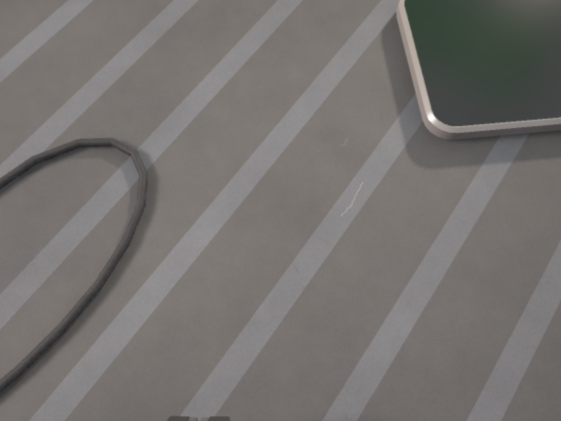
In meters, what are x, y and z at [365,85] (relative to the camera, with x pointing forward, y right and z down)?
(0.216, 0.035, -0.052)

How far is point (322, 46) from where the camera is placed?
0.224 metres

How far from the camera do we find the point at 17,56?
220mm

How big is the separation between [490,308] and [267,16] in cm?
15.2

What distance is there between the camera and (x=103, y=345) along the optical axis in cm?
17.4

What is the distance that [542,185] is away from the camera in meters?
0.199

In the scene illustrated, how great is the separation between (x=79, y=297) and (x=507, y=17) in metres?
0.205

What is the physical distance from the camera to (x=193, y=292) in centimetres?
18.1

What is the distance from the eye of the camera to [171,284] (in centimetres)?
18.2

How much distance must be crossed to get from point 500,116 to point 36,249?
0.593 feet

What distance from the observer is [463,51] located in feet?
0.701

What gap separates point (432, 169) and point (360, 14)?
81mm

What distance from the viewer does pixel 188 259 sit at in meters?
0.186

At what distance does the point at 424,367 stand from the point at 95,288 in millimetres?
114

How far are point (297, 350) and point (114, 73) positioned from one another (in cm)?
13.5

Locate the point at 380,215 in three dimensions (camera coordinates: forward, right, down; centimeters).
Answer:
(19.3, 3.7, 0.2)

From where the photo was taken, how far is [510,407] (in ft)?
0.550

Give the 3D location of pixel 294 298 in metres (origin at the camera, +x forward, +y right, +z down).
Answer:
(0.181, 0.005, 0.031)
